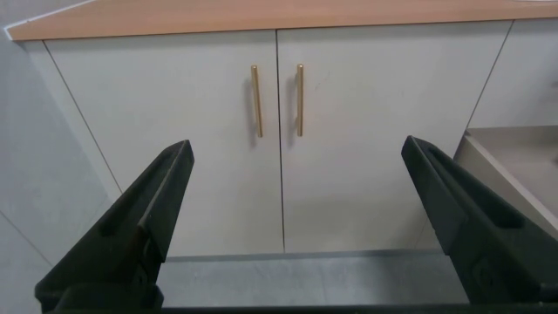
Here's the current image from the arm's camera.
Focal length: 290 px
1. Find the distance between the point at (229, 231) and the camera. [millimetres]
822
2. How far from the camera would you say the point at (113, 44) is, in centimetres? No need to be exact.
49
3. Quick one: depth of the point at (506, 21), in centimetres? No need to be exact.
47
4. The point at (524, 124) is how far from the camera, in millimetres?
606
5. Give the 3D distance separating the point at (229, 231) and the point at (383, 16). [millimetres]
650
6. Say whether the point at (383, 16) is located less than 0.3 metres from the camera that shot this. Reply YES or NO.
NO
